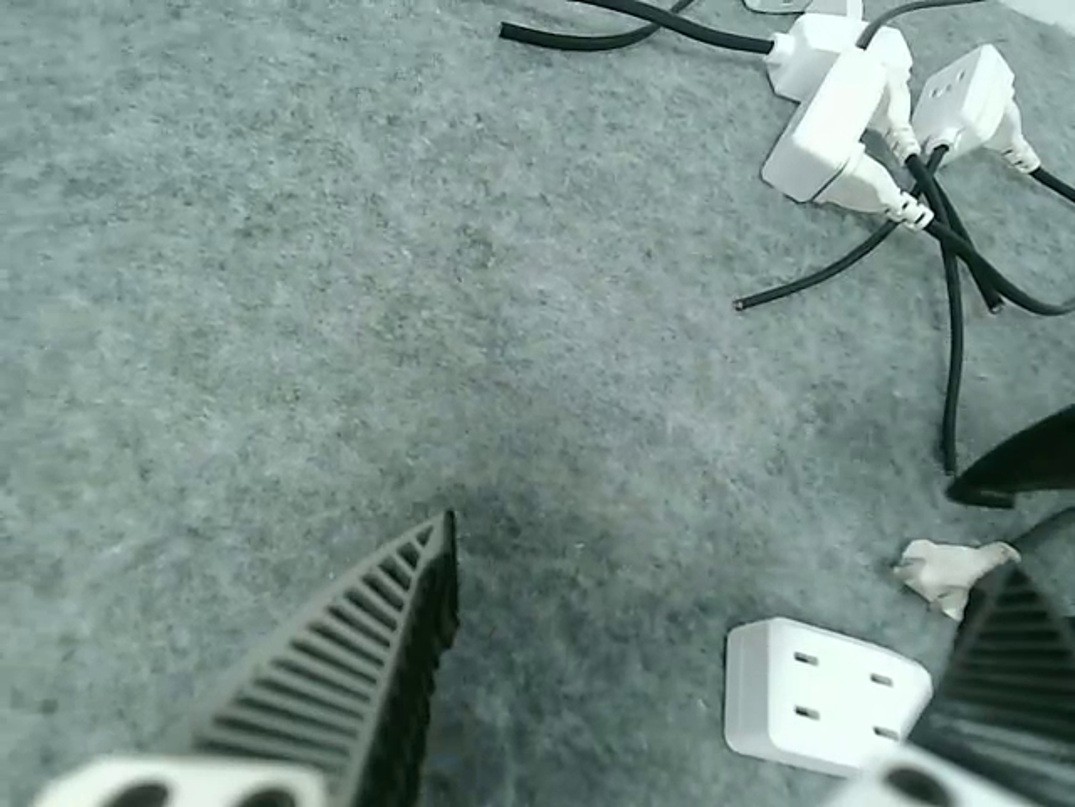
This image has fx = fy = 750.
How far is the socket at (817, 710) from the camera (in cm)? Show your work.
Actual span ≈ 3.2 cm
Endpoints: (803, 768), (837, 632)
Span in the image = √((837 - 803)² + (768 - 632)²) = 140 px
Distance = focal length × actual span / span in the image = 750 × 3.2 / 140 = 17.1 cm
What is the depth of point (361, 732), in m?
0.08
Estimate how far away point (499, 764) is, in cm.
16.1
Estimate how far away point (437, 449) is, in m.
0.19
